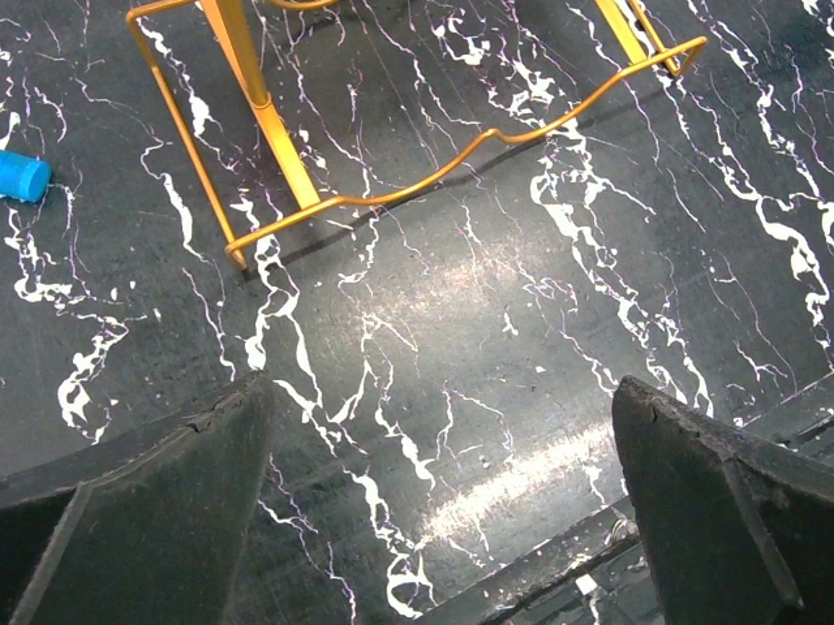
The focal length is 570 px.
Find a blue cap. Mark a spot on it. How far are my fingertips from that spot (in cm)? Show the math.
Where the fingertips would meet: pixel (442, 385), depth ≈ 14.9 cm
Blue cap: pixel (11, 175), depth ≈ 32.6 cm
Ahead = object depth - fingertip depth = 32.6 - 14.9 = 17.7 cm
Right of the fingertips ≈ -25.6 cm
Down from the fingertips ≈ -10.2 cm
Distance = √(ahead² + right² + down²) = √(17.7² + (-25.6)² + (-10.2)²) = 32.8 cm
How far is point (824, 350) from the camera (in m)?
0.397
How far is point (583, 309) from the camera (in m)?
0.378
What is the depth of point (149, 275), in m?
0.344
